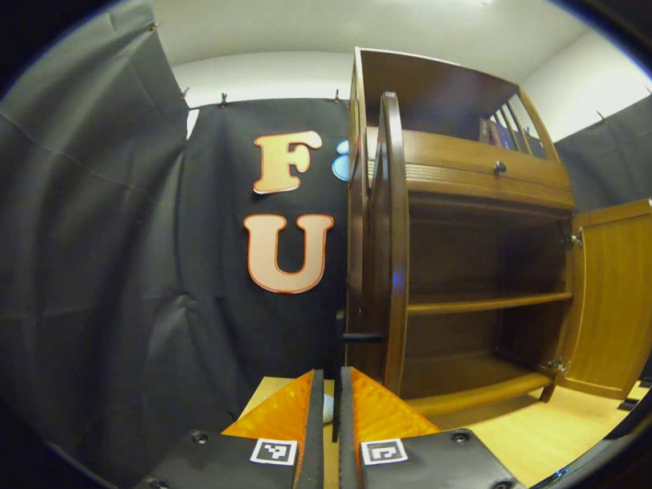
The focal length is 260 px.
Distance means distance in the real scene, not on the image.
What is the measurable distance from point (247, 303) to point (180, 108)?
3.173ft

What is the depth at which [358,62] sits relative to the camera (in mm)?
533

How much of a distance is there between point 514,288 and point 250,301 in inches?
36.25

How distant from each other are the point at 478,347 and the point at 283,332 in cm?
72.3

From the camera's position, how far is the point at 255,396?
2.089 ft

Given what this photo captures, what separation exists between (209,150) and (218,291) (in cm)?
64.8

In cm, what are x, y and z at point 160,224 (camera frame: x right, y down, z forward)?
(-56.1, -8.3, 73.9)

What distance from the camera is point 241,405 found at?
0.83 metres

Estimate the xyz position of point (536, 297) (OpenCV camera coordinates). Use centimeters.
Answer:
(45.9, 12.5, 40.9)

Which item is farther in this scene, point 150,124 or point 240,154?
point 240,154

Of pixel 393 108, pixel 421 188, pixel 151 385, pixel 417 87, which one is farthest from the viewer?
pixel 417 87

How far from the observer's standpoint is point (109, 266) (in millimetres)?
488

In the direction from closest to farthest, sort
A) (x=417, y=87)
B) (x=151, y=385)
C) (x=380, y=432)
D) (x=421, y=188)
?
(x=380, y=432)
(x=421, y=188)
(x=151, y=385)
(x=417, y=87)

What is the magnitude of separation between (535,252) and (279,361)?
3.239 feet

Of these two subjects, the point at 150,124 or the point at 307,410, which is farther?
the point at 150,124

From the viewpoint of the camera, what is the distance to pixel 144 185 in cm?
64.4

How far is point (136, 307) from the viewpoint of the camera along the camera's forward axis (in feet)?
1.93

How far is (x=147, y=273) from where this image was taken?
2.164ft

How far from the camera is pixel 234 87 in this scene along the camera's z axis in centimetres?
102.9

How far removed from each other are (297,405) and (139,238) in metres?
0.79

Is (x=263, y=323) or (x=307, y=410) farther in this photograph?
(x=263, y=323)

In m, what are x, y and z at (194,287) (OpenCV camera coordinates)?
(-0.475, 0.171, 0.832)

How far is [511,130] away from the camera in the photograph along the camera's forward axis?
0.63 metres
